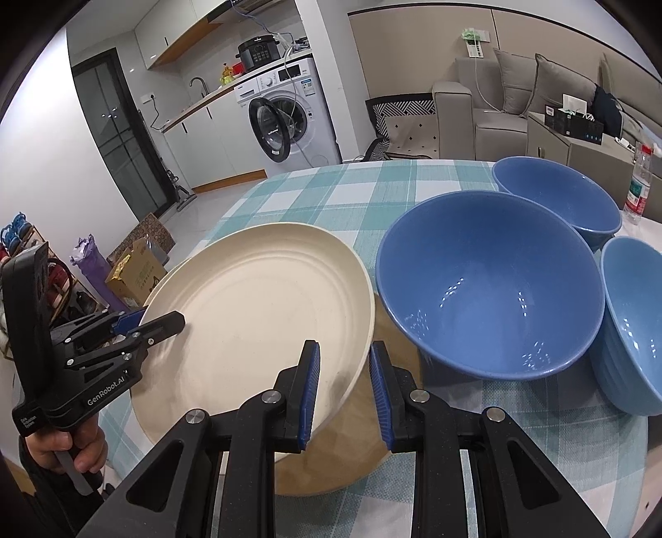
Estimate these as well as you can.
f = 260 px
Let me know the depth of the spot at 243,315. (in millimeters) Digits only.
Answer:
184
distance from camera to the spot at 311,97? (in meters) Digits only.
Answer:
1.220
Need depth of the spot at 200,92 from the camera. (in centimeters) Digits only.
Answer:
176.8
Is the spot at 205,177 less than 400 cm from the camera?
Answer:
yes
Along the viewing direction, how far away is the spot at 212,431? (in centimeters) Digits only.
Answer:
6.4
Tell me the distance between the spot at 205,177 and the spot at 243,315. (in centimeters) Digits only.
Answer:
258.8
